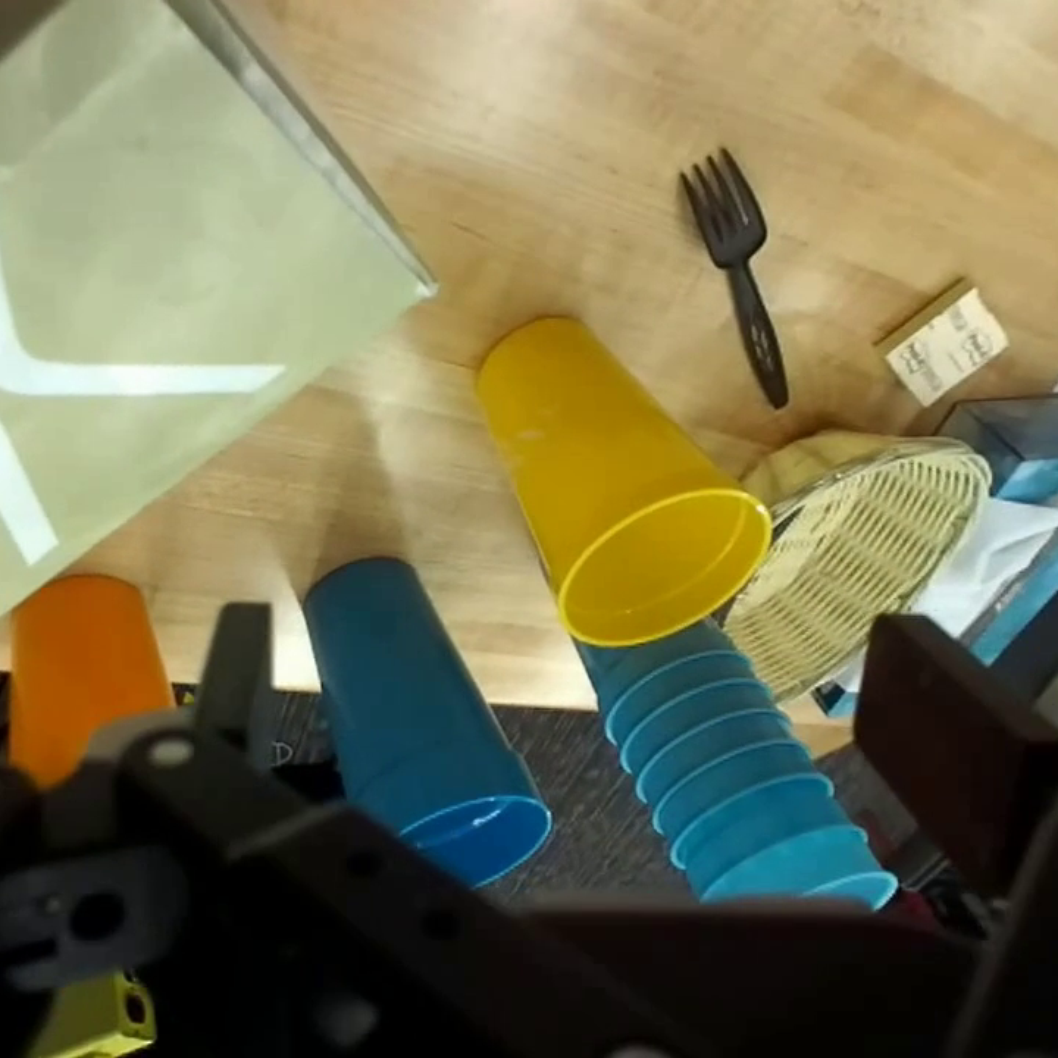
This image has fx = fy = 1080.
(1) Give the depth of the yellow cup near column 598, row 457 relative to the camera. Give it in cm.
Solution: 40.7 centimetres
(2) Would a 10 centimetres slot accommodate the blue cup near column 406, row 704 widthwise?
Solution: yes
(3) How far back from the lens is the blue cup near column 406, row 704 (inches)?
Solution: 19.3 inches
